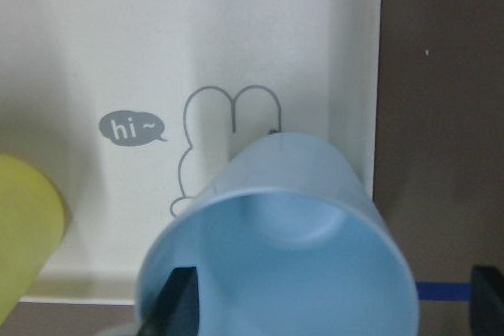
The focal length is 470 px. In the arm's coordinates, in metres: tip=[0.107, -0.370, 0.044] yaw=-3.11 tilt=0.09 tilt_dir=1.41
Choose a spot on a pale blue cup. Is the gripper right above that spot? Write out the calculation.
Pale blue cup: at (281, 260)
Where the gripper would land: (334, 221)
Gap right in the picture ≈ -0.022 m
Gap up in the picture ≈ -0.012 m
Picture right, in the arm's axes = (cos(yaw), sin(yaw)) = (cos(-3.11), sin(-3.11)) = (-1.000, -0.032)
Picture up, in the arm's axes = (-sin(yaw), cos(yaw)) = (0.032, -1.000)
Move = gap right × picture right + gap up × picture up = -0.022 × (-1.000, -0.032) + (-0.012) × (0.032, -1.000) = (0.022, 0.013) m
Goal = tip + move = (0.107, -0.370) + (0.022, 0.013) = (0.129, -0.357) m
Length of the move = √(0.022² + 0.013²) = 0.026 m
Lined up (within 0.02 m)? 0.026 ≥ 0.02, so no
